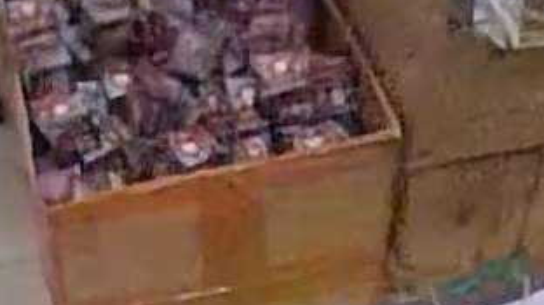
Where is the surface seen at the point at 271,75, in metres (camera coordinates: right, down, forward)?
(-0.001, -0.093, 1.425)

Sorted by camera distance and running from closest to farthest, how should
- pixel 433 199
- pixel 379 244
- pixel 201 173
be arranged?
1. pixel 201 173
2. pixel 379 244
3. pixel 433 199

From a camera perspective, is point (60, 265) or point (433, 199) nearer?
point (60, 265)

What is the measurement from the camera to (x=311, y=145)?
4.702 feet

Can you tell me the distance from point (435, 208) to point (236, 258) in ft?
1.202

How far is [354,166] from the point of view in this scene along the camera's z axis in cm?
136.7

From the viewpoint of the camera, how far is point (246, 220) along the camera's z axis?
1.376 meters

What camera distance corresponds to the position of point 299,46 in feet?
4.776

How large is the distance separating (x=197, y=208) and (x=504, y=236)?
52.6 cm

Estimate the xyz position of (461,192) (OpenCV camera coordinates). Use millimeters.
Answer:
(257, 55, 1633)

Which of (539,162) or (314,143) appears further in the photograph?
(539,162)

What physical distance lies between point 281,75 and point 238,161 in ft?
0.485

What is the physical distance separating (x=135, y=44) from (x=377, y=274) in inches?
16.90

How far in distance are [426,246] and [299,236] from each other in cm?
34.3

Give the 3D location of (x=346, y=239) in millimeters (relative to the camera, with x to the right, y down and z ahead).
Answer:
(89, 106, 1435)

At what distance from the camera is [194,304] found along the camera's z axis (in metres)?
1.450

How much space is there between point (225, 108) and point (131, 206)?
175 mm

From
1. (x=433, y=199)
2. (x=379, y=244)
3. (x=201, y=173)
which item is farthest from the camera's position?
(x=433, y=199)

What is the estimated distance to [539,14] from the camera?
1162 millimetres

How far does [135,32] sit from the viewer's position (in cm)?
152.5

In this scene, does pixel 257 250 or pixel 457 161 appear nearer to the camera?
pixel 257 250

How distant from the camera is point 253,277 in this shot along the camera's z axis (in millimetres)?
1434

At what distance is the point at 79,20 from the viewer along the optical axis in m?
1.563
